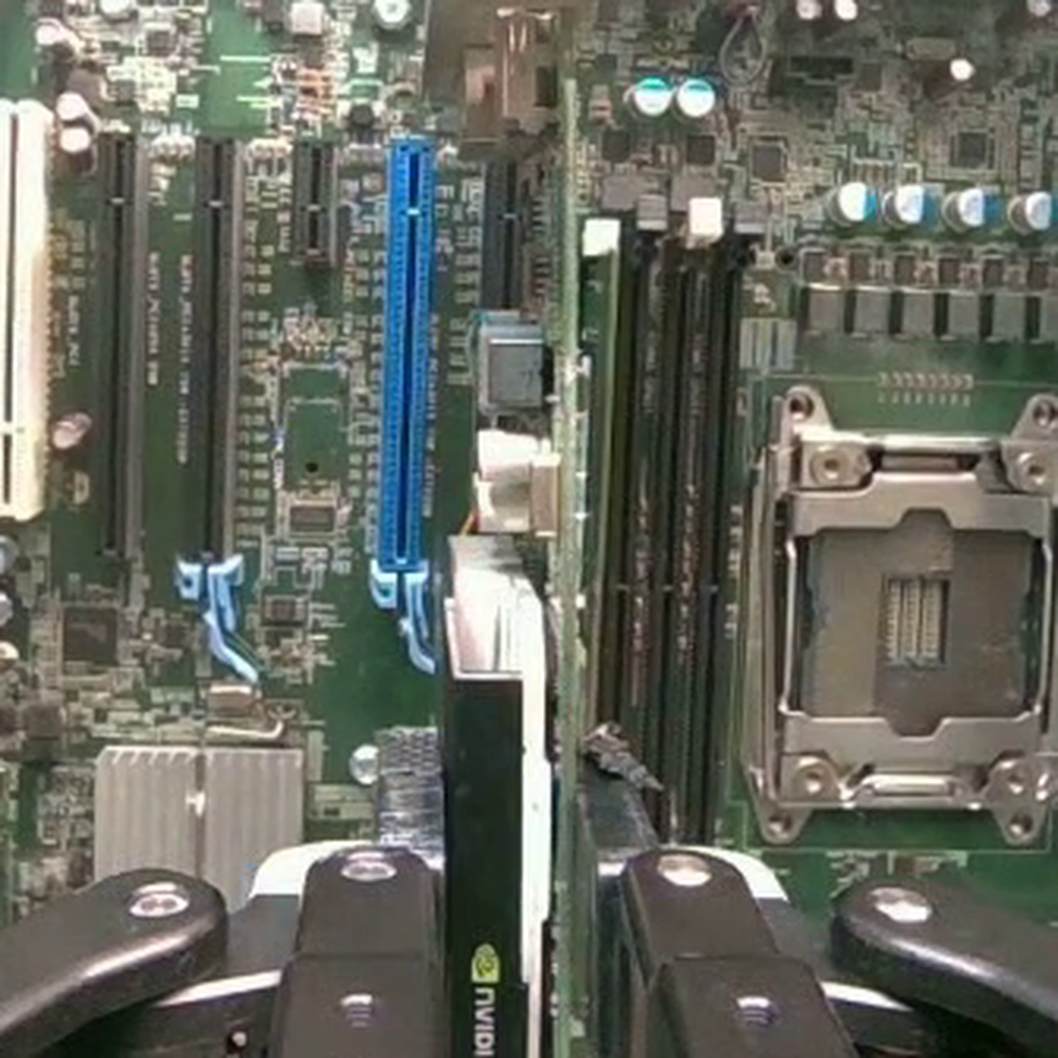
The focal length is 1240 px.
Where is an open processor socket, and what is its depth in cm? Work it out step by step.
Pixel: (914, 606)
Edge pixels: (907, 808), (917, 436)
Apparent size = sqrt((917 - 907)^2 + (808 - 436)^2) = 372 px
Physical size ≈ 8.3 cm
Distance = focal length * physical size / apparent size = 1240 * 8.3 / 372 = 27.7 cm
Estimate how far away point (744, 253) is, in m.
0.26
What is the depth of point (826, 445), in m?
0.27
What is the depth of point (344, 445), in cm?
27.0
